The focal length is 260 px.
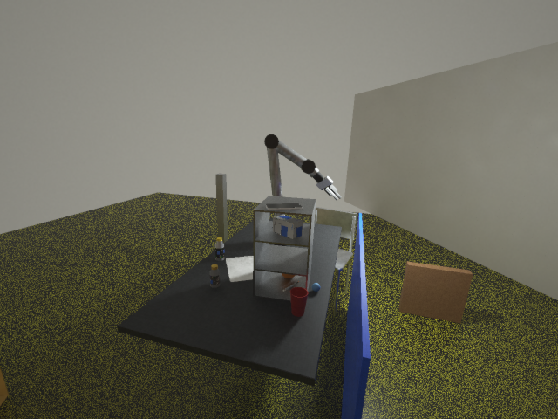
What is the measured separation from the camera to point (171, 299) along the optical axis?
1.14 meters

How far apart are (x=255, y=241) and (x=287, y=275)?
303 mm

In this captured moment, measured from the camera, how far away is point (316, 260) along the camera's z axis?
155.0cm

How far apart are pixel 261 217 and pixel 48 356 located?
1911 millimetres

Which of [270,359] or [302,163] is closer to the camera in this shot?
[270,359]

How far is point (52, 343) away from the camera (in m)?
1.93

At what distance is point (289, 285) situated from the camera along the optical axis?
124.7 cm

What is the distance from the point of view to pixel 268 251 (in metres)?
1.31

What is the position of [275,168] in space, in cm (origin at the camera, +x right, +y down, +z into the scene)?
(-1.9, -25.0, 161.4)

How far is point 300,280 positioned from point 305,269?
186 millimetres

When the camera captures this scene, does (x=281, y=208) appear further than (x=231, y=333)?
Yes

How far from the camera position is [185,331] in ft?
3.15

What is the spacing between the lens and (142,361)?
1796mm

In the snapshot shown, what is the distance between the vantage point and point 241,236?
6.151 feet

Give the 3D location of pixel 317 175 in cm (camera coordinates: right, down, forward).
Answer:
(24.5, -21.2, 165.9)

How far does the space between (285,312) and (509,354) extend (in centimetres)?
201.9

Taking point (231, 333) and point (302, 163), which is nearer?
point (231, 333)

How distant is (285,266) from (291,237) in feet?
0.46

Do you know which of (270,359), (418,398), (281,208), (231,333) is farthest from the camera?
(418,398)

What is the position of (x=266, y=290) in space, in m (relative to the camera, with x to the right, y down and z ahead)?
(-0.059, 0.375, 1.220)

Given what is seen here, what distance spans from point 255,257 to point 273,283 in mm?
224

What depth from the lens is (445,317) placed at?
230.0cm

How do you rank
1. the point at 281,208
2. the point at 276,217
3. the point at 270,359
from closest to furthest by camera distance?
the point at 270,359 → the point at 281,208 → the point at 276,217
